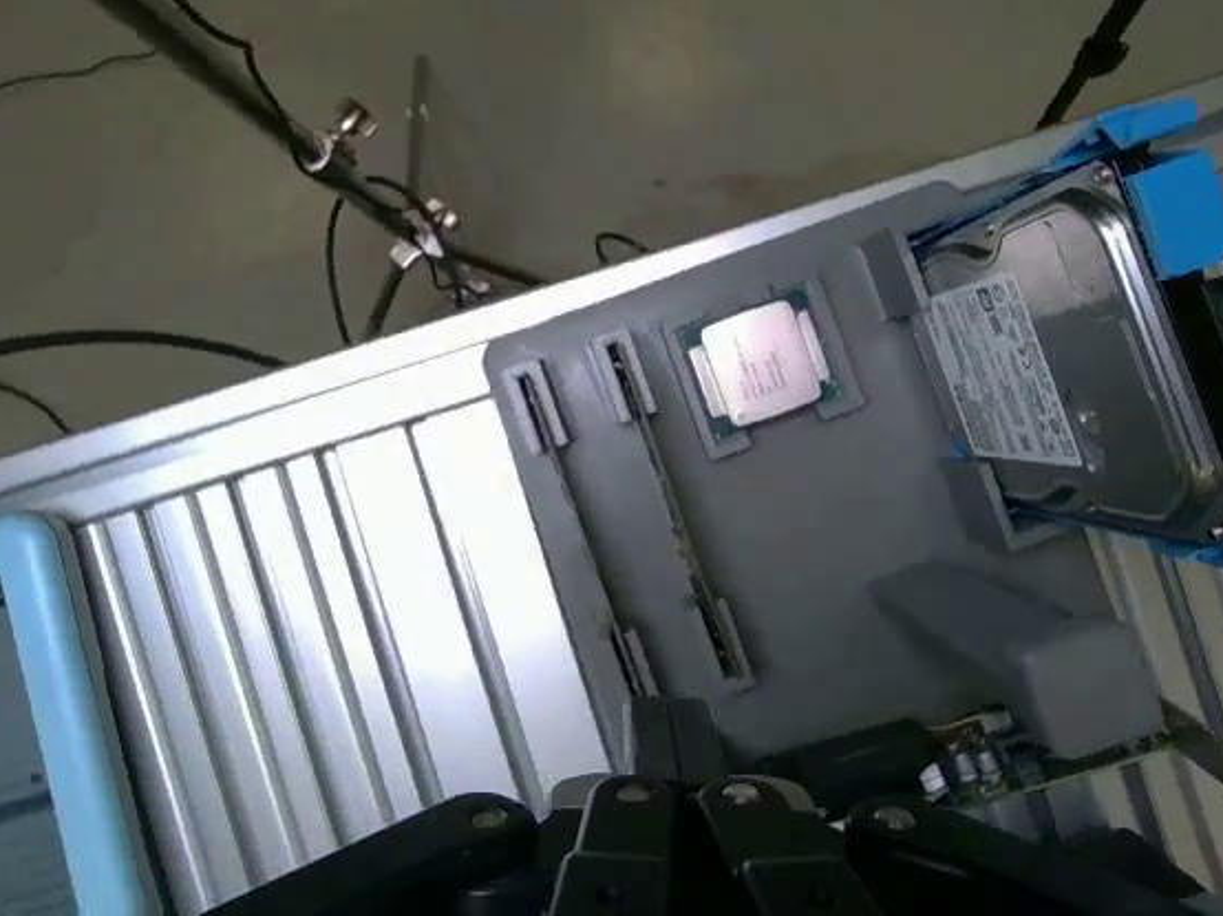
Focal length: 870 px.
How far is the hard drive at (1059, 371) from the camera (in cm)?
25.2
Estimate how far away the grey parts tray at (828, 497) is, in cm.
35.2
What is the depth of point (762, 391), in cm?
33.9
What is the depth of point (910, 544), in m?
0.350
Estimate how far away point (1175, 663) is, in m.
0.355
